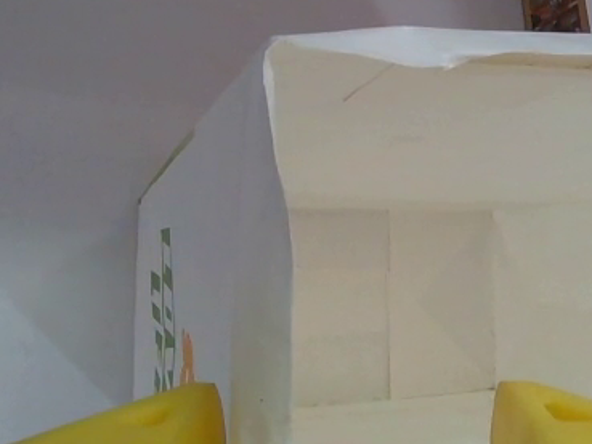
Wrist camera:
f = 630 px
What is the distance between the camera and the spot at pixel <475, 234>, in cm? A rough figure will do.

The spot at pixel <475, 234> is at a depth of 38 centimetres.

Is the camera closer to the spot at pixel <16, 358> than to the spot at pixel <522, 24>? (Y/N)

Y.

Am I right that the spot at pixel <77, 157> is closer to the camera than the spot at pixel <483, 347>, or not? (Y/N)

Y.

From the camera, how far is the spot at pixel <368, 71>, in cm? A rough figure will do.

In camera coordinates, the spot at pixel <368, 71> has a depth of 9 centimetres.

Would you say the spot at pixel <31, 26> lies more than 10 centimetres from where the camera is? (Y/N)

Y.

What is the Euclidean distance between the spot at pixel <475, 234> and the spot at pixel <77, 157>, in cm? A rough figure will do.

Taking depth into account, the spot at pixel <475, 234> and the spot at pixel <77, 157> are 23 centimetres apart.

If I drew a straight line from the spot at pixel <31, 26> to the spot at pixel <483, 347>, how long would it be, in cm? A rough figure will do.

The distance of the spot at pixel <31, 26> from the spot at pixel <483, 347> is about 30 centimetres.

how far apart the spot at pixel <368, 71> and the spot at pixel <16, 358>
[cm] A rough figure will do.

The direct distance between the spot at pixel <368, 71> and the spot at pixel <16, 358> works out to 27 centimetres.

